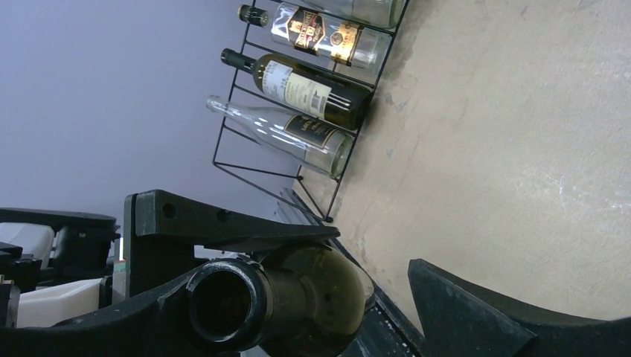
Out of the point at (469, 124) and the point at (320, 197), which is closer in? Return JSON.
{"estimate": "point at (469, 124)"}
What is the distance between the point at (15, 132) and the point at (446, 117), measured point to point? Use centimetres. Return JSON.
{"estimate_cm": 80.7}
Distance between the point at (507, 108) and the point at (320, 197) please
Use centimetres. Return JSON.
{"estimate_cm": 40.7}
Could you estimate how far the point at (446, 117) is from the camera? Use centimetres. Return JSON.
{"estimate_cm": 40.3}
What depth would a depth sensor at the camera report for the point at (161, 151)? Use centimetres. Return JSON.
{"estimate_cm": 74.3}
Depth-wise, the point at (15, 132) or the point at (507, 108): which comes first? Return JSON.
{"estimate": "point at (507, 108)"}
